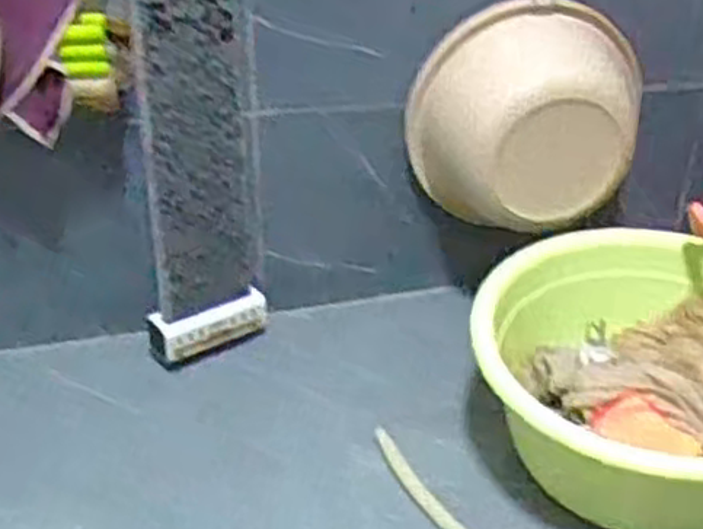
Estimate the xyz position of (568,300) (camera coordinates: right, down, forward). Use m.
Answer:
(0.256, 0.043, 1.107)

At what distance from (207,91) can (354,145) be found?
0.194 meters

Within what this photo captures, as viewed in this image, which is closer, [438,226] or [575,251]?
[575,251]

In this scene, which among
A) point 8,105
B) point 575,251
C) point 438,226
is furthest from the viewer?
point 438,226

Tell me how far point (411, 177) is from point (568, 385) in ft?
1.147

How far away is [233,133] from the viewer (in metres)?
1.095

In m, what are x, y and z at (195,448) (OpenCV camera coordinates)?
(-0.168, 0.201, 1.076)

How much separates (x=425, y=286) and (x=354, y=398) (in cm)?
21.7

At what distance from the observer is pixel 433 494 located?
1.009 meters

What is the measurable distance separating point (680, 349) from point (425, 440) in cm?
30.7

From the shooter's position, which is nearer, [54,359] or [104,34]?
[104,34]

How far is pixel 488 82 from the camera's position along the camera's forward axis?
1.090 m

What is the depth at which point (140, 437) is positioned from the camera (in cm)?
109.4

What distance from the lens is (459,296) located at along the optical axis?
1.268 metres

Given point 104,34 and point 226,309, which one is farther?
point 226,309

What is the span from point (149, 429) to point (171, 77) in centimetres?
39.1

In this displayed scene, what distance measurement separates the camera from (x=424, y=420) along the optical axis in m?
1.093

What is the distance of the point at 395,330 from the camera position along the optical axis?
3.999ft

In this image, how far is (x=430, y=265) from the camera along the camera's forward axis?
4.139 feet

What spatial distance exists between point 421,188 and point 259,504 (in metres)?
0.430

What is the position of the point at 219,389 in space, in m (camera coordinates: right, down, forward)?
(-0.152, 0.146, 1.144)

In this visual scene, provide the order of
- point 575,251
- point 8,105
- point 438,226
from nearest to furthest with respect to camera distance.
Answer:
point 8,105
point 575,251
point 438,226

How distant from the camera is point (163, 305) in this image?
1.164 meters
